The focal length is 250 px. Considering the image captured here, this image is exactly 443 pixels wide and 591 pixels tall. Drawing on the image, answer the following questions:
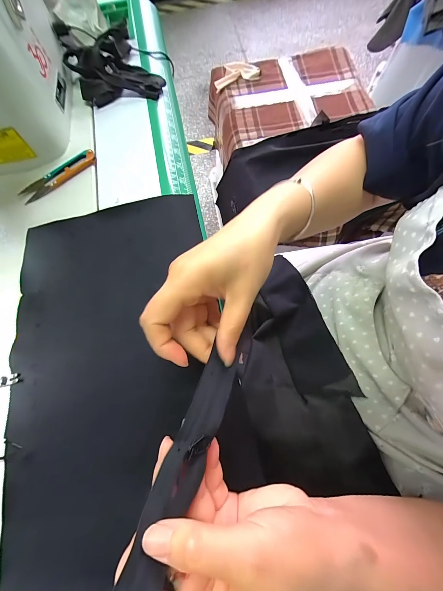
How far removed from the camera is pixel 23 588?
178 mm

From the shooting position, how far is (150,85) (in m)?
0.35

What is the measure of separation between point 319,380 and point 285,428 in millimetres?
76

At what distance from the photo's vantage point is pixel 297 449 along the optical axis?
0.28 metres

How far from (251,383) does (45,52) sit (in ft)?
1.61

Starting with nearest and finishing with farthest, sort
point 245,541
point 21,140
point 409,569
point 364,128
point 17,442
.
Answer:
point 245,541, point 409,569, point 17,442, point 364,128, point 21,140

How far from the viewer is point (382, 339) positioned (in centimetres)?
29.0

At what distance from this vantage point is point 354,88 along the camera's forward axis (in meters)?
0.72

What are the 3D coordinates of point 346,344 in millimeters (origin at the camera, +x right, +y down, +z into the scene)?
(158, 61, 312)

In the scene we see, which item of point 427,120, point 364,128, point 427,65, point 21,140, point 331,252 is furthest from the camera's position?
point 427,65

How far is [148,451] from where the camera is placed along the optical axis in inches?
7.95

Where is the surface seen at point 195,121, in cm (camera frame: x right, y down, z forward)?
(-13.4, -90.4, 128.5)

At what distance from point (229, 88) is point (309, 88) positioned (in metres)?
0.24

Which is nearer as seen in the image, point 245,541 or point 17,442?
point 245,541

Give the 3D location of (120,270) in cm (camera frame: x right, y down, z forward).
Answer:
(-10.7, -2.7, 26.2)

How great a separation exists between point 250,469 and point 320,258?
31.5 cm

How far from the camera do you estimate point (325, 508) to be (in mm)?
166

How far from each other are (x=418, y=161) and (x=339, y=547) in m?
0.29

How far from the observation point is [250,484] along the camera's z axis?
260mm

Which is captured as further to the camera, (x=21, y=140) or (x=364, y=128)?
(x=21, y=140)

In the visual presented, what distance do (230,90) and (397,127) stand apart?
2.277 feet

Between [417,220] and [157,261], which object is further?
[157,261]

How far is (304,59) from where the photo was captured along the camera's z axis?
0.76 m
